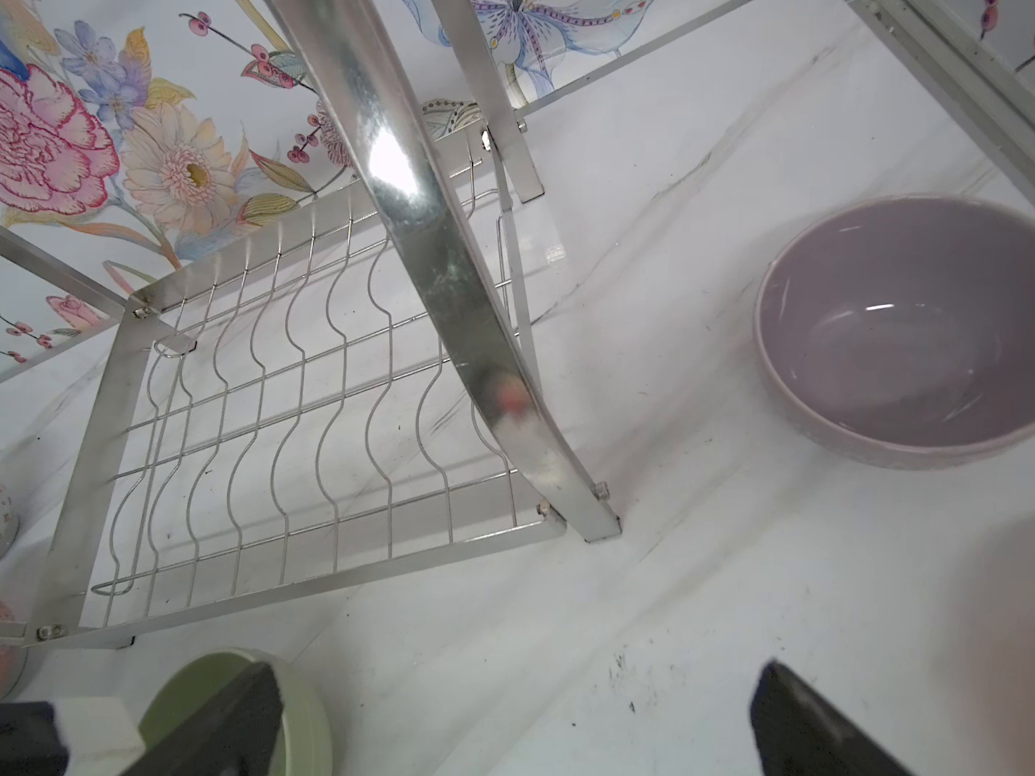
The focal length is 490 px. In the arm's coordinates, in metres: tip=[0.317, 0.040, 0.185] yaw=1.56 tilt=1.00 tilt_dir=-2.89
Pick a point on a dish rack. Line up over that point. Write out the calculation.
Dish rack: pixel (323, 439)
Going straight down, the gripper lands at: (637, 683)
Gap right in the picture: about -0.216 m
Gap up in the picture: about 0.156 m
Picture right, in the arm's axes = (cos(yaw), sin(yaw)) = (cos(1.56), sin(1.56)) = (0.011, 1.000)
Picture up, in the arm's axes = (-sin(yaw), cos(yaw)) = (-1.000, 0.011)
Move = gap right * picture right + gap up * picture up = -0.216 * (0.011, 1.000) + 0.156 * (-1.000, 0.011) = (-0.158, -0.214) m
Target = tip + move = (0.317, 0.040) + (-0.158, -0.214) = (0.159, -0.174) m
Distance to move = sqrt((-0.158)^2 + (-0.214)^2) = 0.266 m
Already lined up (within 0.02 m)? 0.266 >= 0.02, so no
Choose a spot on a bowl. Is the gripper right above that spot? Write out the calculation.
Bowl: pixel (932, 324)
Going straight down, the gripper lands at: (637, 683)
Gap right in the picture: about 0.160 m
Gap up in the picture: about 0.142 m
Picture right, in the arm's axes = (cos(yaw), sin(yaw)) = (cos(1.56), sin(1.56)) = (0.011, 1.000)
Picture up, in the arm's axes = (-sin(yaw), cos(yaw)) = (-1.000, 0.011)
Move = gap right * picture right + gap up * picture up = 0.160 * (0.011, 1.000) + 0.142 * (-1.000, 0.011) = (-0.140, 0.162) m
Target = tip + move = (0.317, 0.040) + (-0.140, 0.162) = (0.177, 0.202) m
Distance to move = sqrt((-0.140)^2 + 0.162^2) = 0.214 m
Lined up (within 0.02 m)? 0.214 >= 0.02, so no
